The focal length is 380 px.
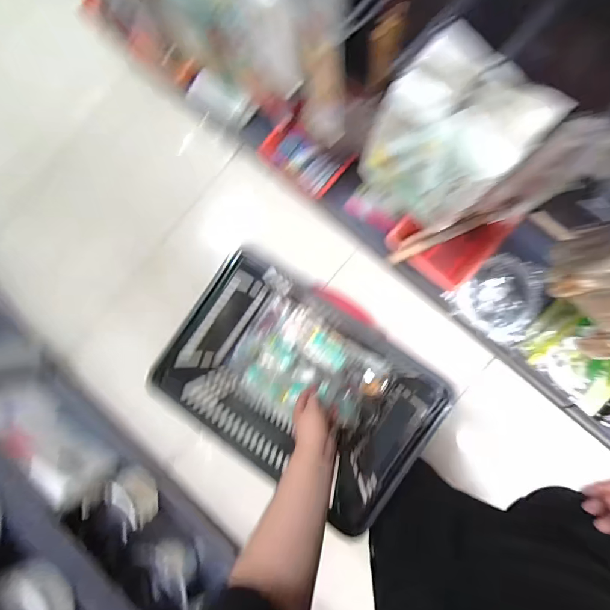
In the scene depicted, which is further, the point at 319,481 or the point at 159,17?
the point at 159,17

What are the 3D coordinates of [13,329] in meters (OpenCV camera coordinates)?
(-1.283, 0.107, 1.682)

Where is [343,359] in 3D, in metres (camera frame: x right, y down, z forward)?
(0.088, 0.126, 0.883)

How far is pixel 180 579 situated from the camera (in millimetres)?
1200

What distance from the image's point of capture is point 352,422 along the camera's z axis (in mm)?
836

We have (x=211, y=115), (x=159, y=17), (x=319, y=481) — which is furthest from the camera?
(x=211, y=115)

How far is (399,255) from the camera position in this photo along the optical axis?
1.18 meters

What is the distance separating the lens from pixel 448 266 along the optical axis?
1.23 metres

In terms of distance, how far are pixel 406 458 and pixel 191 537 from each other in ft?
3.22

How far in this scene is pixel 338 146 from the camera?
1.16 m

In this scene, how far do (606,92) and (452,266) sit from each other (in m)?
0.58

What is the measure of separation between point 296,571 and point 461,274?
1.00 meters

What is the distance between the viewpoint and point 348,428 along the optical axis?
0.84 metres

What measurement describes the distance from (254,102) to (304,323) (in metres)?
0.76

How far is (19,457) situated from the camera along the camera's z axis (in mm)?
1027

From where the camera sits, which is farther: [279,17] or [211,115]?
[211,115]

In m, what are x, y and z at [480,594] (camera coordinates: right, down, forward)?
(0.337, 0.553, 0.731)

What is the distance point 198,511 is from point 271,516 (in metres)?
1.03

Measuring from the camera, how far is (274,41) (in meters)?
0.73

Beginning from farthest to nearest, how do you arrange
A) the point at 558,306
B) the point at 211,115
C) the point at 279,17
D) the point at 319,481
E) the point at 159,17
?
the point at 211,115 → the point at 558,306 → the point at 159,17 → the point at 279,17 → the point at 319,481

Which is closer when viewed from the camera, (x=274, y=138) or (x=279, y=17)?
(x=279, y=17)

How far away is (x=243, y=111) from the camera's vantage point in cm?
125.1

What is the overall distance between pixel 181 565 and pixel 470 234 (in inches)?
54.64
